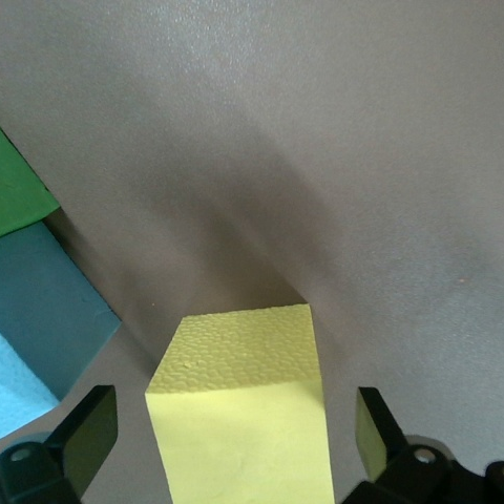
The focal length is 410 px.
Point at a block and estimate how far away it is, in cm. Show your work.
Location: (235, 393)
Edges: (152, 421), (322, 403)
Span in the image = √((322 − 152)² + (421 − 403)²) = 171 px
Real span ≈ 5.9 cm
Depth = focal length × real span / span in the image = 410 × 5.9 / 171 = 14.1 cm
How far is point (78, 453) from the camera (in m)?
0.121
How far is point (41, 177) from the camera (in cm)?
17.3
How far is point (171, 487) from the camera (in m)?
0.149
